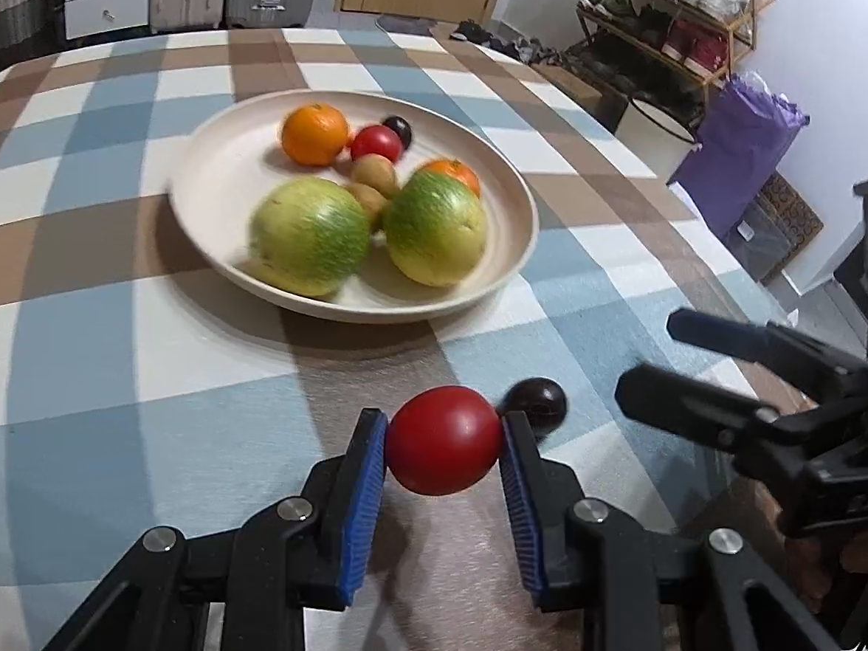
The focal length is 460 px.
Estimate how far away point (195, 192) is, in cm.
20.0
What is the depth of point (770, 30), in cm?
102.9
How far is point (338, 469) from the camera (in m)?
0.10
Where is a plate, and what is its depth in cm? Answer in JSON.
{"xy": [235, 162], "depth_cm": 23.4}
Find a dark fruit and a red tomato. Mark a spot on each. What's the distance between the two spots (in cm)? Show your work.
Dark fruit: pixel (539, 398), depth ≈ 17.4 cm
Red tomato: pixel (445, 435), depth ≈ 11.2 cm
Offset in the image plane ≈ 3.7 cm
Depth offset = 17.4 − 11.2 = 6.2 cm
Total distance = √(offset in the image plane² + depth offset²) = √(3.7² + 6.2²) = 7.2 cm
